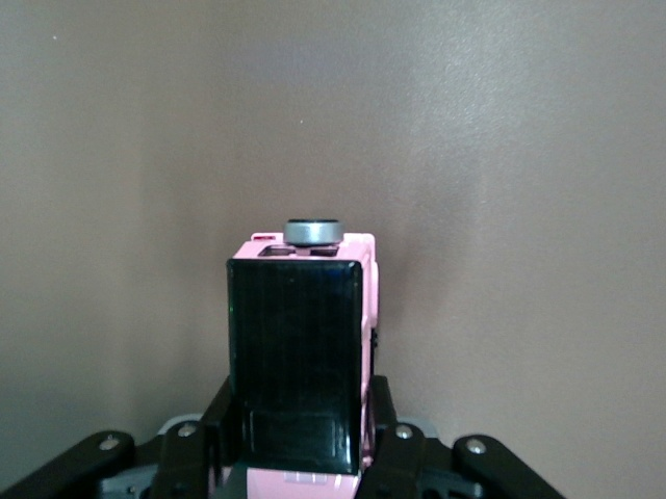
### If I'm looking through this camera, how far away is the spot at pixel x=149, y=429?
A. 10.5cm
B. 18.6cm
B

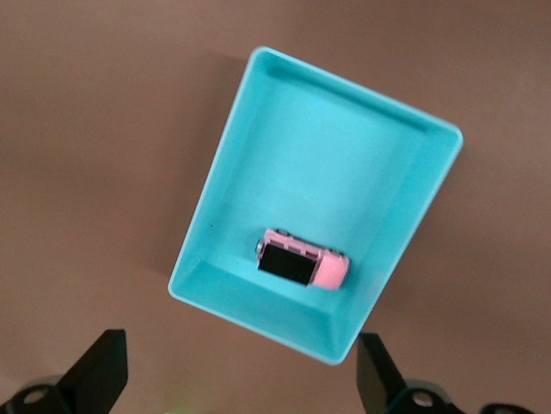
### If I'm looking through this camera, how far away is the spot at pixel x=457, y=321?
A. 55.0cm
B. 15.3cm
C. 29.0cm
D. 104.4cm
A

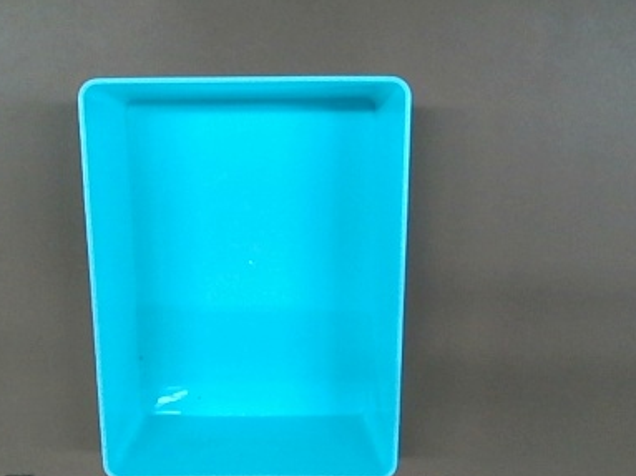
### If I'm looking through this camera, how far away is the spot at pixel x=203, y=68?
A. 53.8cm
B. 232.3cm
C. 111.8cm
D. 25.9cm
A

